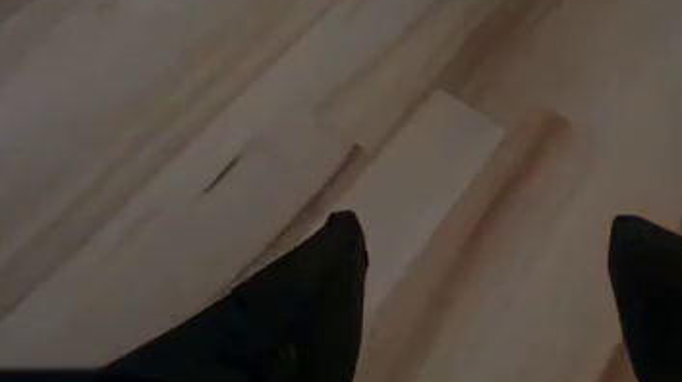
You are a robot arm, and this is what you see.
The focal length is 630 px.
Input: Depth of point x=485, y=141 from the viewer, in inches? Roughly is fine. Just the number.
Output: 12
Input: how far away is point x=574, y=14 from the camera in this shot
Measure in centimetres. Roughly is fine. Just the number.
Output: 33
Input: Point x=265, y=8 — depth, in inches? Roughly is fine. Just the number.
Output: 13
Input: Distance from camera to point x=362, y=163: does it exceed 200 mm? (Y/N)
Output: Y
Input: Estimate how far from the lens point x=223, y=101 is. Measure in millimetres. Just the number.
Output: 305
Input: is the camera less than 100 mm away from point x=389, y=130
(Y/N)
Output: N
